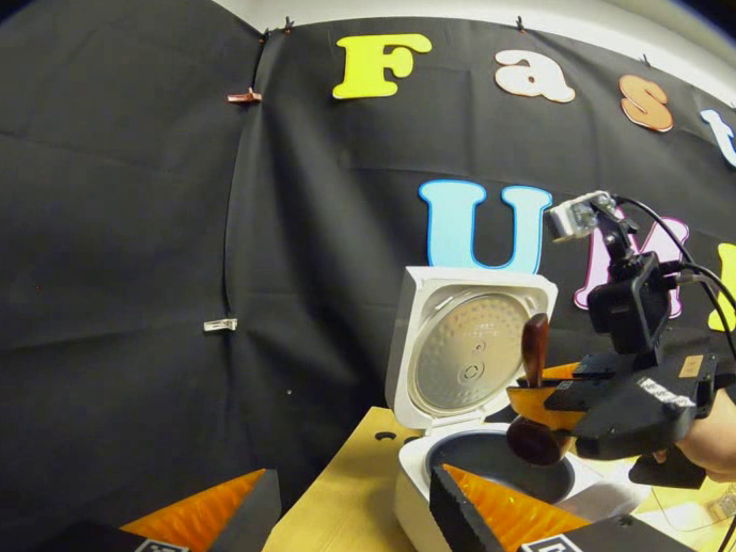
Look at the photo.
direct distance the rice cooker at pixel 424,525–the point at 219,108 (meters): 1.096
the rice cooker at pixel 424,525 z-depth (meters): 0.285
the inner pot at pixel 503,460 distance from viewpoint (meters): 0.425
